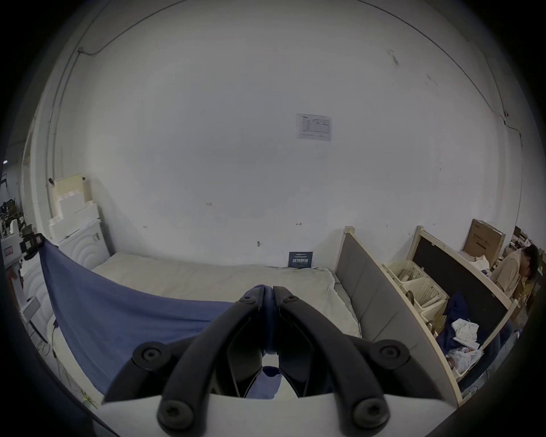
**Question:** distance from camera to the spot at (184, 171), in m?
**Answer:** Approximately 0.960 meters.

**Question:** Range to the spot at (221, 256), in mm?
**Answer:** Approximately 1171 millimeters.

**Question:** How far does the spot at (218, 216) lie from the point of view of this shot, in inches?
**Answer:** Approximately 42.0 inches.

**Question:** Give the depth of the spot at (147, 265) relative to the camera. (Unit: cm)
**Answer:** Approximately 101.8 centimeters.

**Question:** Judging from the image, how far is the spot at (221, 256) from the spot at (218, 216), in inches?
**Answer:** Approximately 12.6 inches.

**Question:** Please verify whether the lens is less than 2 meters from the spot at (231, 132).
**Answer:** Yes.

